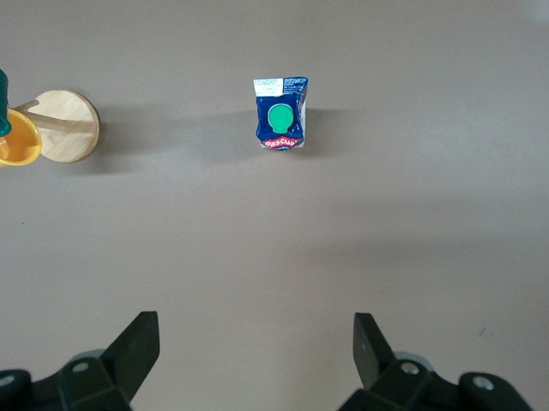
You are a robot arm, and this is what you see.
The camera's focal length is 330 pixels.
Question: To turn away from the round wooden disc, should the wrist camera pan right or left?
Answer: Right

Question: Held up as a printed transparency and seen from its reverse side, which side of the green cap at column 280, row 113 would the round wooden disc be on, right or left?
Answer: Right

